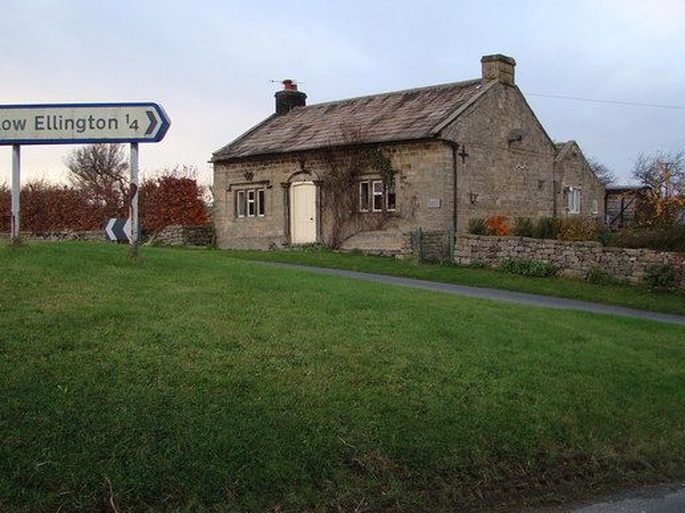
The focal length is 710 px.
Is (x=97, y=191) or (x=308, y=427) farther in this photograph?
(x=97, y=191)

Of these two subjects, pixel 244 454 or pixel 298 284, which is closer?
pixel 244 454

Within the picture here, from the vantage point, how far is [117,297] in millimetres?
8424

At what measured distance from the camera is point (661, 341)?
34.9ft

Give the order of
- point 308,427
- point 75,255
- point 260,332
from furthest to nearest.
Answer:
point 75,255, point 260,332, point 308,427

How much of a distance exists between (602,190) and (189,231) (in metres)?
21.3

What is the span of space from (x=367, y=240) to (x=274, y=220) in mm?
4867

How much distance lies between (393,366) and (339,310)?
7.35 feet

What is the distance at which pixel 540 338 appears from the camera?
936 cm

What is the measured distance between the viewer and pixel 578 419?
6802 millimetres

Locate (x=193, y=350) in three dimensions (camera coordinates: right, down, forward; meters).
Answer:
(-1.44, 0.91, 6.84)

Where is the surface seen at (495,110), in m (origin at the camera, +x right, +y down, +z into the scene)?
(5.89, -5.62, 27.38)

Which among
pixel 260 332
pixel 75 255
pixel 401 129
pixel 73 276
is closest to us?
pixel 260 332

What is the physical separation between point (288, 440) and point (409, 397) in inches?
58.9

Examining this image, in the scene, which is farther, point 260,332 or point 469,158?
point 469,158

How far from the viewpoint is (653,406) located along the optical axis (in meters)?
7.49

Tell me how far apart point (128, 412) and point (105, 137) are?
20.0 feet

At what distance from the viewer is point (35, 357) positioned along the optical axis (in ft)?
20.5

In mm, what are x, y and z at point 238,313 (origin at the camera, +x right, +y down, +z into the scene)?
(-1244, 679, 8455)

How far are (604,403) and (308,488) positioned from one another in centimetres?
363

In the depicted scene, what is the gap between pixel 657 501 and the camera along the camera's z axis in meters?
5.60

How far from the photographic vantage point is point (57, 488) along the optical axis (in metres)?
4.64

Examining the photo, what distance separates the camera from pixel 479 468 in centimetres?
568
